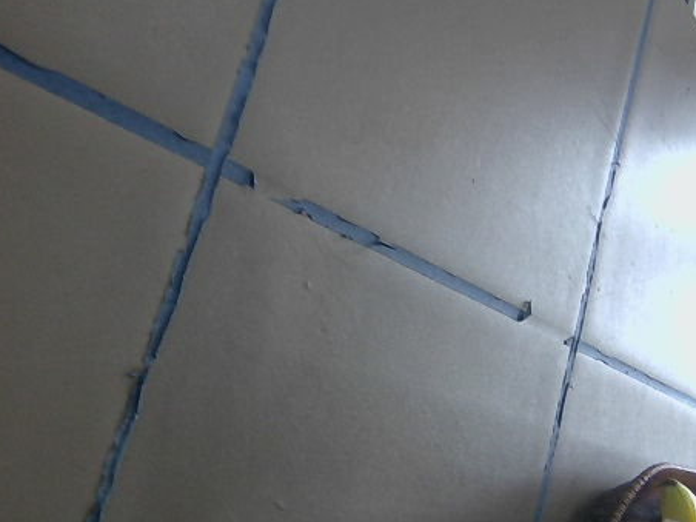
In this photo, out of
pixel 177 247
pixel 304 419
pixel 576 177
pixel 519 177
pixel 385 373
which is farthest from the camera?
pixel 576 177

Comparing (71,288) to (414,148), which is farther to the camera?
(414,148)

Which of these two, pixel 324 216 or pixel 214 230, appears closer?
pixel 214 230

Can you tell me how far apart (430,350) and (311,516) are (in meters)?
0.135

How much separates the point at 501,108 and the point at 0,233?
0.361 meters

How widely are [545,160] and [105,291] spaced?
379 mm

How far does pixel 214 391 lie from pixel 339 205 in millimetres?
130

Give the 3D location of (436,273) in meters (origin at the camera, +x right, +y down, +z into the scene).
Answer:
(0.061, 0.008, 0.488)

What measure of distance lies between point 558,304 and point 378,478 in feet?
0.781

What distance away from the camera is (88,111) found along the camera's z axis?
31.9cm

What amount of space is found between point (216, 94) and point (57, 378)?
6.04 inches

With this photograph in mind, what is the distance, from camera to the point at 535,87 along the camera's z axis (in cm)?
56.0

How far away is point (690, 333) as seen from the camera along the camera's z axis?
812mm

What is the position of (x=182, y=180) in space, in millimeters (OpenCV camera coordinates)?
(-80, -39, 351)

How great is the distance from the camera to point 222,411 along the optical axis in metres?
0.374

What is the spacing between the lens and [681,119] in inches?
30.04

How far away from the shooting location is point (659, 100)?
28.34 inches

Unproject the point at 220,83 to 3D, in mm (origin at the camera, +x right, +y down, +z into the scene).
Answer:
(-63, -89, 364)

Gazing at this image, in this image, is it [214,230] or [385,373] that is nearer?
[214,230]

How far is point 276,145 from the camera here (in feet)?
1.276

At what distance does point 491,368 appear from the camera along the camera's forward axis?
538mm

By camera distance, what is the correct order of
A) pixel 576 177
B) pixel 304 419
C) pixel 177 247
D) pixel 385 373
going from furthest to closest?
pixel 576 177 > pixel 385 373 > pixel 304 419 > pixel 177 247

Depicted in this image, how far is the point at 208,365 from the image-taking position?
0.366m
